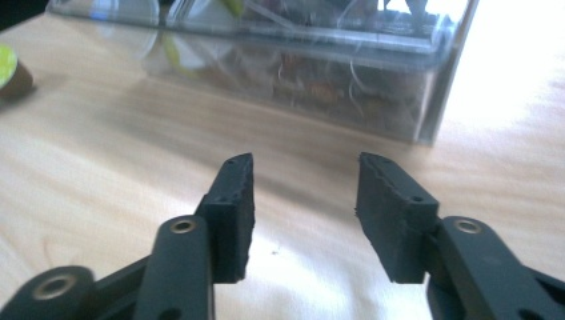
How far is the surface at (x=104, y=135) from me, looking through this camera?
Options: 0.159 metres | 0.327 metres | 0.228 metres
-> 0.228 metres
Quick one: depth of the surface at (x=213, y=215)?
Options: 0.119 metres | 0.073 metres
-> 0.073 metres
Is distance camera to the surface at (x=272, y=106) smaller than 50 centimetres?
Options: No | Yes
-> Yes
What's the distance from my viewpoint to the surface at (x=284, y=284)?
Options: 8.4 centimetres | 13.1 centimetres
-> 13.1 centimetres
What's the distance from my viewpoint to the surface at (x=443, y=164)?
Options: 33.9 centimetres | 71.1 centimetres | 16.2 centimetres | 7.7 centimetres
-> 16.2 centimetres
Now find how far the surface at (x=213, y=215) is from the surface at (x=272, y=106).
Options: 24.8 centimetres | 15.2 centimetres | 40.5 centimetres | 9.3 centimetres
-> 15.2 centimetres
